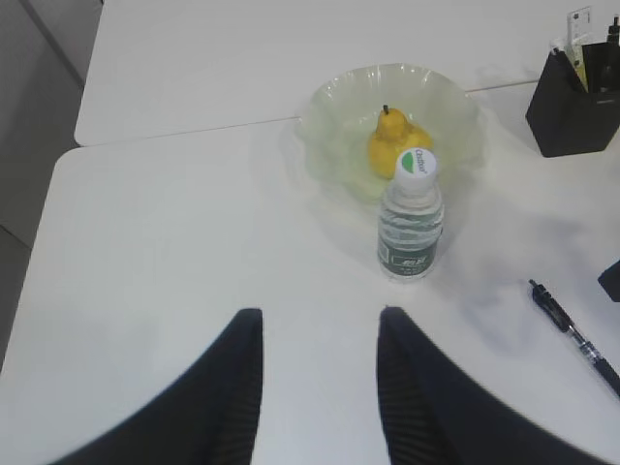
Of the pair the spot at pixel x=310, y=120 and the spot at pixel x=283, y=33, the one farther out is the spot at pixel x=283, y=33.
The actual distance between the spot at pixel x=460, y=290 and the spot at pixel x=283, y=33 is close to 0.493 meters.
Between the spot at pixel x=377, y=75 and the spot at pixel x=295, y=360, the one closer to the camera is the spot at pixel x=295, y=360.
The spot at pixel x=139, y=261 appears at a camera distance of 0.559 meters.
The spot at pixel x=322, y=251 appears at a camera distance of 0.540 meters.
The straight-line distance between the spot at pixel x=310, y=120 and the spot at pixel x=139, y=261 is 0.264 meters.
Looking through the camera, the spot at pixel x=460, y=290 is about 0.497 meters away.
